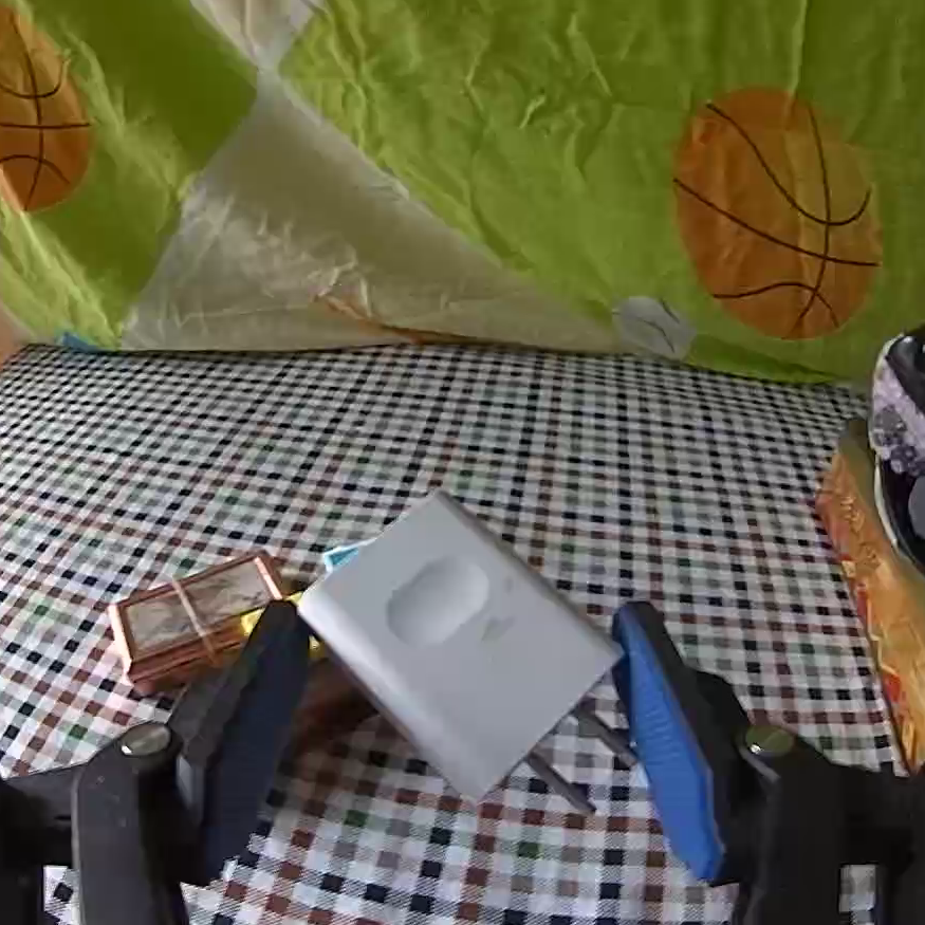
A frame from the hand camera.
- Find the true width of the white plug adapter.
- The white plug adapter: about 4.6 centimeters.
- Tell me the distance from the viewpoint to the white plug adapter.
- The camera is 10.6 centimeters from the white plug adapter.
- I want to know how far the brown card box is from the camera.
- Estimated at 22.6 centimeters.
